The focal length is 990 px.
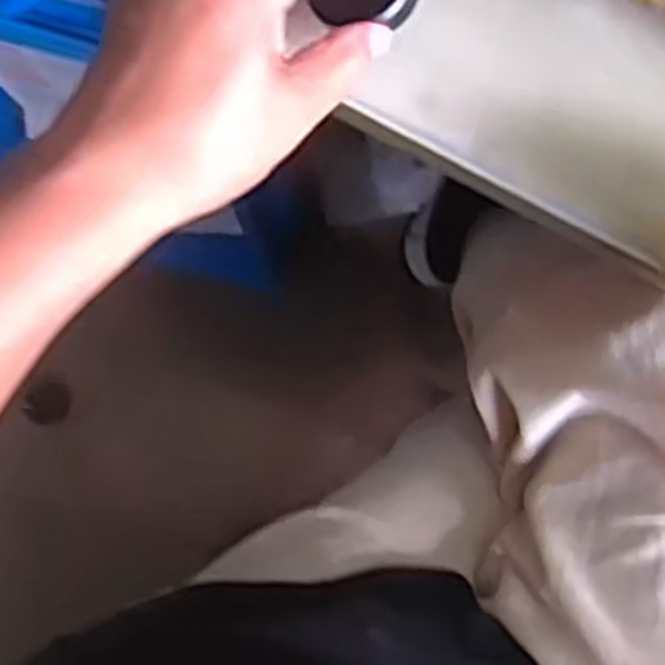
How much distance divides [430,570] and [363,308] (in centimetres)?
61.3

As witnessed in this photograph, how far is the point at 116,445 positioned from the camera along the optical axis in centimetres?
118.2

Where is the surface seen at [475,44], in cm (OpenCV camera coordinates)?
(5.8, -11.9, 39.7)

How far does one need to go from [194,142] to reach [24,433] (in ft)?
3.021

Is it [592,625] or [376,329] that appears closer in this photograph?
[592,625]

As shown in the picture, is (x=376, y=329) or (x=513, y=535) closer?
(x=513, y=535)

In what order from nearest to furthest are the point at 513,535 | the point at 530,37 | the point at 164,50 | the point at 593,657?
the point at 164,50 < the point at 530,37 < the point at 593,657 < the point at 513,535

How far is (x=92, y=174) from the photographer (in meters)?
0.324

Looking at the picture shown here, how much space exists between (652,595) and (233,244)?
30.22 inches

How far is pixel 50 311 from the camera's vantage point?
336 mm

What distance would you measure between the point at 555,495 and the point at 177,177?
23.8cm

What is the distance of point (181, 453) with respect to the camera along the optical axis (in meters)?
1.179

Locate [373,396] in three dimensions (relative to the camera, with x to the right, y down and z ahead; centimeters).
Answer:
(4.7, 7.2, 112.1)

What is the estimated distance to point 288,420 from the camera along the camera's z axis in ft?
3.794

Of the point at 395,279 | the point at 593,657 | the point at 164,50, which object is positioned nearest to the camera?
the point at 164,50

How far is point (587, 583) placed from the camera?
443 mm

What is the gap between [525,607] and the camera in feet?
1.541

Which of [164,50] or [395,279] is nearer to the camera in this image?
[164,50]

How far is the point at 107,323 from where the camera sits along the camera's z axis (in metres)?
1.161

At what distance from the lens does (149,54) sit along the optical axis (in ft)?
1.054

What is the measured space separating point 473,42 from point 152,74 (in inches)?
5.60

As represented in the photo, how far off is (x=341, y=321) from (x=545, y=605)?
27.18 inches

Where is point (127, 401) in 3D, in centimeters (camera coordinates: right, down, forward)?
(-23.2, 7.8, 117.6)
